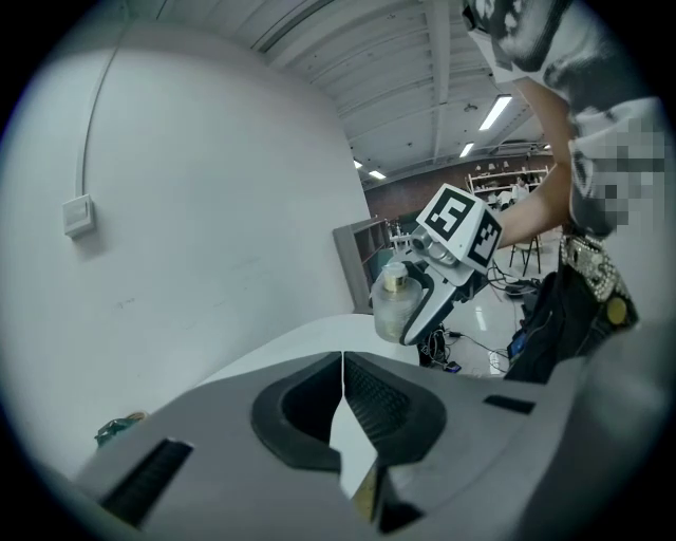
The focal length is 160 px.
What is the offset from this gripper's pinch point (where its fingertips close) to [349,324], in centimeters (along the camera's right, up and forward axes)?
(2.4, -12.5, 39.2)

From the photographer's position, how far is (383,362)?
0.086 metres

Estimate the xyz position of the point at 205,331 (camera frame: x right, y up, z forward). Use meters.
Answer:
(-0.433, -0.198, 0.408)

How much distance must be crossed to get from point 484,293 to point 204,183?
3.088 meters

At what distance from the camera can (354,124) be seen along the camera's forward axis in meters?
2.029

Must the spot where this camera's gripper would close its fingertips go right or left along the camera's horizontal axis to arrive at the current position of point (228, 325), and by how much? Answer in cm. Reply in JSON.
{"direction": "left", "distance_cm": 39.6}

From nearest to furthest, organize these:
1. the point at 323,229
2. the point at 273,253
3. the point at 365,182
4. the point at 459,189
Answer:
the point at 459,189
the point at 273,253
the point at 323,229
the point at 365,182

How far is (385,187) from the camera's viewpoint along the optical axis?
4915 mm

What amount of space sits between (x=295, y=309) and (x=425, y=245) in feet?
2.219

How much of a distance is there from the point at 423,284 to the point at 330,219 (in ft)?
3.165

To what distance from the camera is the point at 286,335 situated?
53.5 cm

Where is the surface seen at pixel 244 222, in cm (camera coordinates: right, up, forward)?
(-37.8, 19.2, 56.9)

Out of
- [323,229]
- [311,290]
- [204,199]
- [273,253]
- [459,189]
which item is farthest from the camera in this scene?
[323,229]

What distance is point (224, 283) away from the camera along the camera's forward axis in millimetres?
487

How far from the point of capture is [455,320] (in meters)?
1.595

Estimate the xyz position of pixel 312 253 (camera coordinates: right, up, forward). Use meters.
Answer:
(-0.154, 0.099, 0.893)

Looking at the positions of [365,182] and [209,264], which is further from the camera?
[365,182]

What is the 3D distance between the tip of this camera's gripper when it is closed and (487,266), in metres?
0.183

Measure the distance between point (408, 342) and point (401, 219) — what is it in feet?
11.699

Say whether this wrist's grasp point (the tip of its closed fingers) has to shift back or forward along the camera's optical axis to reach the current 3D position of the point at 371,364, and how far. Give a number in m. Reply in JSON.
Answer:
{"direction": "back", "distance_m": 0.023}

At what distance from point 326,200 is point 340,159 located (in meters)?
0.625

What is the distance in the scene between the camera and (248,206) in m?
0.587

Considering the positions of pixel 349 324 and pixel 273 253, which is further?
pixel 273 253

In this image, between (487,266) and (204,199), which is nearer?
(487,266)

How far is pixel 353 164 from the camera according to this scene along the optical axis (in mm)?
1579

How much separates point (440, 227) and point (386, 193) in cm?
556.9

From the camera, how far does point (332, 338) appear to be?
1.512 ft
